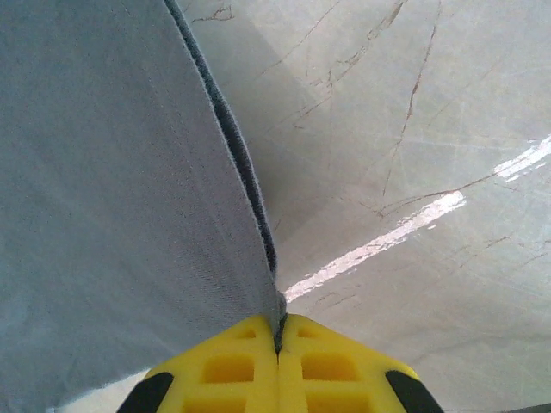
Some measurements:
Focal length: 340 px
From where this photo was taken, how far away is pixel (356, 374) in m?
0.064
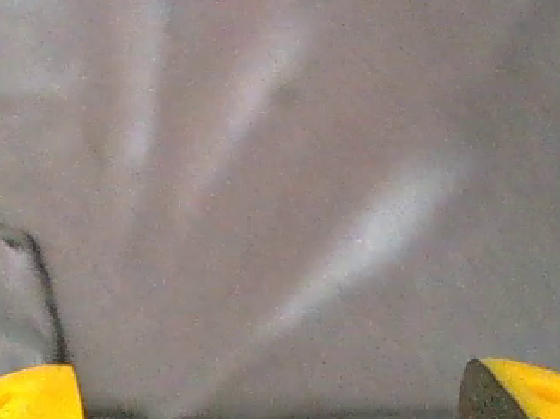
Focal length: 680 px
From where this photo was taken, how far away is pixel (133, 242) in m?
0.282
